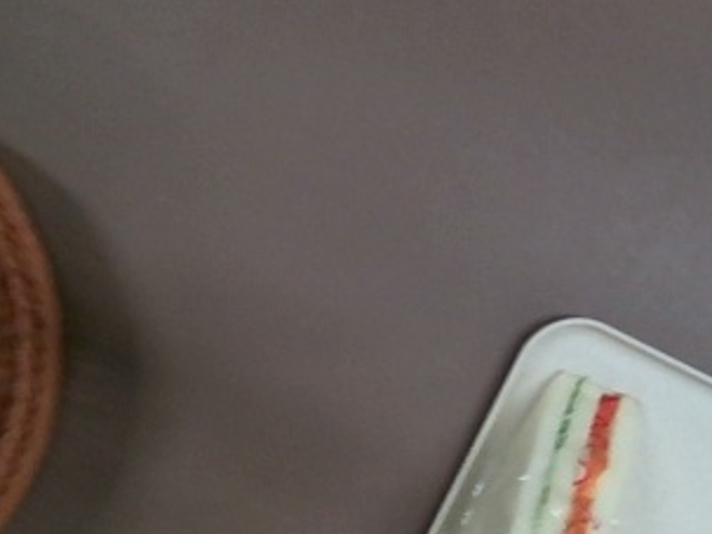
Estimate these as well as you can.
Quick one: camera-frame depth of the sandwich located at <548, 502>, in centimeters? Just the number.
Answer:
46.6
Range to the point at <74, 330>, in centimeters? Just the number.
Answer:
51.0
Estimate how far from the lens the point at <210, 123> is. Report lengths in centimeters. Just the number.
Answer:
50.2
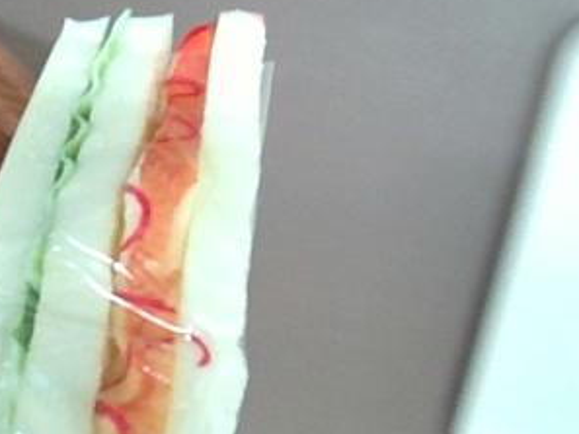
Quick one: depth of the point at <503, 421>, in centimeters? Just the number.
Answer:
43.8
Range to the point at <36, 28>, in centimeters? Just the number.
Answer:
38.4
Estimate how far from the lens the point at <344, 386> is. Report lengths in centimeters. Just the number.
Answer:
43.3
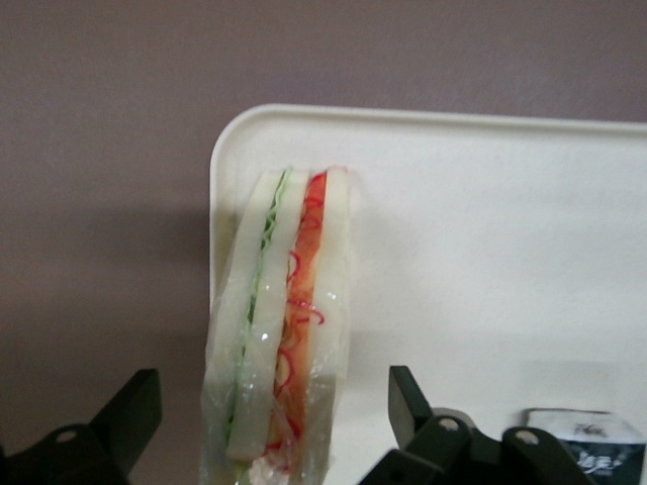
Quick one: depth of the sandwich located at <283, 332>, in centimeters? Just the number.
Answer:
15.6
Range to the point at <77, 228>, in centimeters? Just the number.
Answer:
22.3
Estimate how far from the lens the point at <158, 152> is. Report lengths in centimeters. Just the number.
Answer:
21.3
